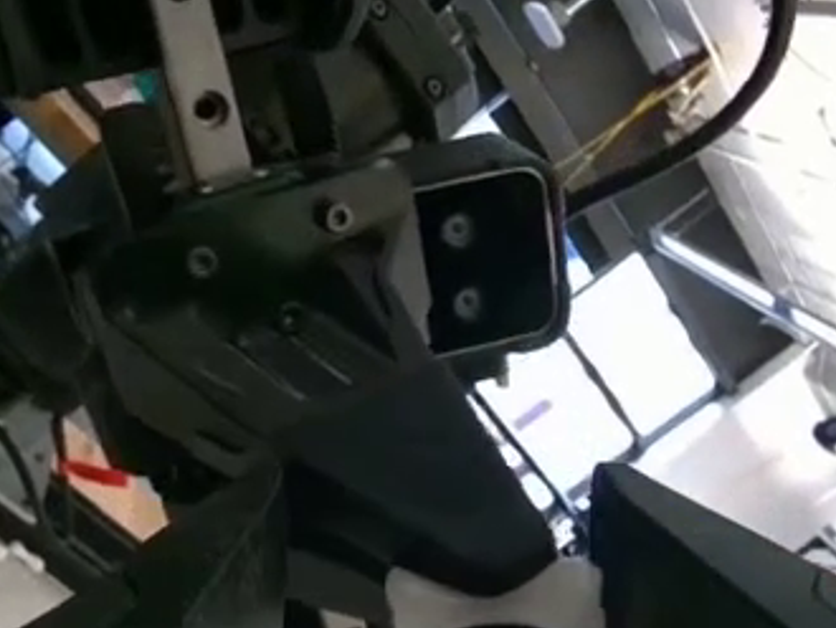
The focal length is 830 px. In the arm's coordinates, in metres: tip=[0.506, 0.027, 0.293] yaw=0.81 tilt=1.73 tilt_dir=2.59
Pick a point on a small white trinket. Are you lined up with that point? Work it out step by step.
Small white trinket: at (467, 601)
Spot straight below the gripper: (460, 510)
Gap right in the picture ≈ 0.007 m
Gap up in the picture ≈ -0.011 m
Picture right, in the arm's axes = (cos(yaw), sin(yaw)) = (cos(0.81), sin(0.81)) = (0.689, 0.724)
Picture up, in the arm's axes = (-sin(yaw), cos(yaw)) = (-0.724, 0.689)
Move = gap right × picture right + gap up × picture up = 0.007 × (0.689, 0.724) + (-0.011) × (-0.724, 0.689) = (0.013, -0.003) m
Target = tip + move = (0.506, 0.027) + (0.013, -0.003) = (0.519, 0.024) m
Distance to move = √(0.013² + (-0.003)²) = 0.013 m
Lined up (within 0.02 m)? 0.013 < 0.02, so yes
